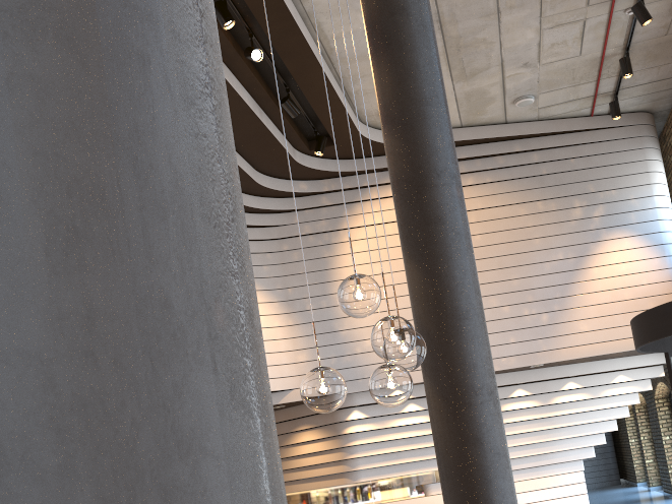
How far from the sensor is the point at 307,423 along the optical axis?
13.1 m

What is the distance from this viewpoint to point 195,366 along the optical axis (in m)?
0.31

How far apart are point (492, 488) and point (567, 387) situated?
953 centimetres

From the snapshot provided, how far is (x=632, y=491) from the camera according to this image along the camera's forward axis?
2374 cm

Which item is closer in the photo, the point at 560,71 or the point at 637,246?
the point at 560,71

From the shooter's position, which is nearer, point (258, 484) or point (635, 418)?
point (258, 484)

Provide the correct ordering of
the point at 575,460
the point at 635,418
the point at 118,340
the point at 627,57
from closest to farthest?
the point at 118,340 → the point at 627,57 → the point at 575,460 → the point at 635,418

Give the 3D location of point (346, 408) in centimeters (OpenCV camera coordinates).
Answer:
(15, 224, 1268)

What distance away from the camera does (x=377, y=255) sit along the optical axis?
12.9 meters

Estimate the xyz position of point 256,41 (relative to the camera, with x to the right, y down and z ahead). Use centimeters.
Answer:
(-81, -213, 955)

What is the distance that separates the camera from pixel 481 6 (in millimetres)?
9765

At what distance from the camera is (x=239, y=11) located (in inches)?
352

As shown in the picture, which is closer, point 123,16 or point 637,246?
point 123,16

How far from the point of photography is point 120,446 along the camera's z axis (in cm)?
27

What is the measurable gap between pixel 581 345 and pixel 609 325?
50cm

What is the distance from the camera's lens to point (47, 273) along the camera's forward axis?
27cm

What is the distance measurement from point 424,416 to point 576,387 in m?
2.45

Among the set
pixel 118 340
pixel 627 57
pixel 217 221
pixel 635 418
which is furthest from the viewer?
pixel 635 418

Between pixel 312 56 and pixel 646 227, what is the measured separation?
5.95 m

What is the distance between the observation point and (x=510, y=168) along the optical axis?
43.3ft

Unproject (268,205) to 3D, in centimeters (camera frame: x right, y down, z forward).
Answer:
(-94, -63, 1275)

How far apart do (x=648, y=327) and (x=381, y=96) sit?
18.0 ft

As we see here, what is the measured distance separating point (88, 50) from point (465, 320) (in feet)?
14.3
